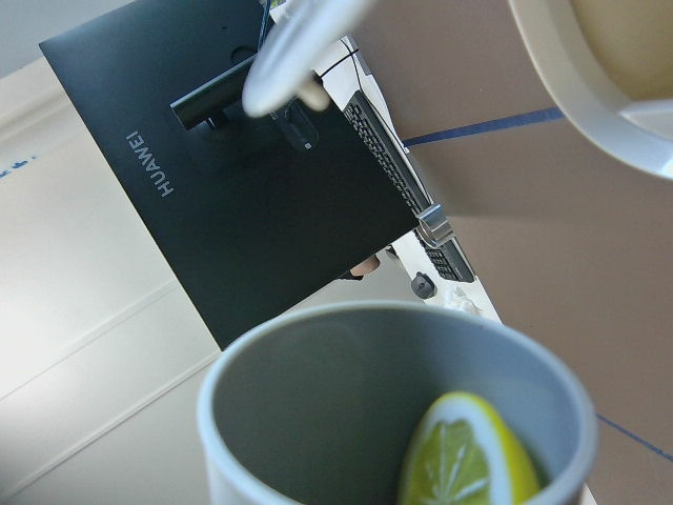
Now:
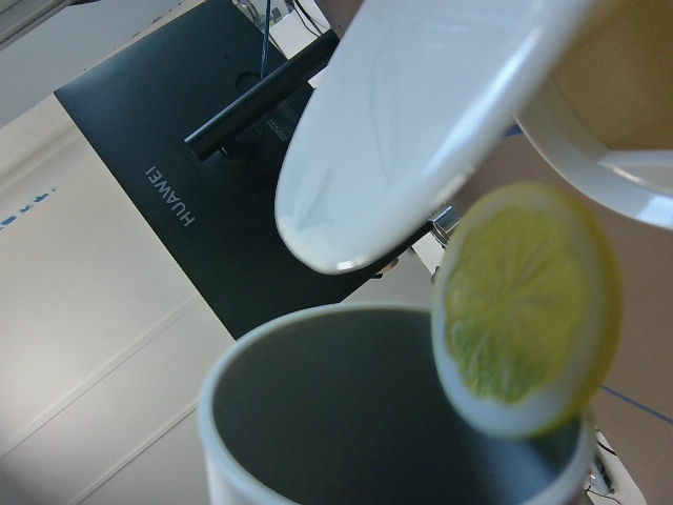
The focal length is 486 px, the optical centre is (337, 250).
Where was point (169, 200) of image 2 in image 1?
[149, 168]
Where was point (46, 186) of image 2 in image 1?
[26, 153]
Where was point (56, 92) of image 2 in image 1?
[41, 44]
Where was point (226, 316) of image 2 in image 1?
[197, 293]
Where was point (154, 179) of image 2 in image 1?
[135, 144]
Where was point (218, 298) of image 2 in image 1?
[190, 273]
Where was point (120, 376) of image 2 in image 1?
[84, 355]
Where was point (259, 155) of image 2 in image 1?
[248, 131]
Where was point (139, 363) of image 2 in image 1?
[105, 344]
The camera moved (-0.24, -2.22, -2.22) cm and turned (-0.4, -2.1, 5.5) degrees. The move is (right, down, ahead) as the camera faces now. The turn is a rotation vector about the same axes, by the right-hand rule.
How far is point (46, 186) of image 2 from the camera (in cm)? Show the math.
Same point in image 1: (26, 153)
Lens distortion: small
With the camera's turn undone = (26, 153) rotated by (0.4, 2.1, -5.5) degrees = (42, 180)
Parallax in y = 180 − 186 = -6 px, too small to triangulate
Depth by eye ≈ 215.5 cm
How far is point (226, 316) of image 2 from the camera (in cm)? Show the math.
Same point in image 1: (197, 293)
Lens distortion: small
With the camera's turn undone = (197, 293) rotated by (0.4, 2.1, -5.5) degrees = (221, 301)
Parallax in y = 301 − 316 = -15 px
Pixels from centre = 301 − 250 = 51 px
Depth = (focal length × move down − pixels from centre × move ahead) / parallax = (486 × (-2.22) − 51 × (-2.22)) / (-15) = (-1078.92 − (-113.22)) / (-15) = -965.7 / (-15) = 64.4 cm
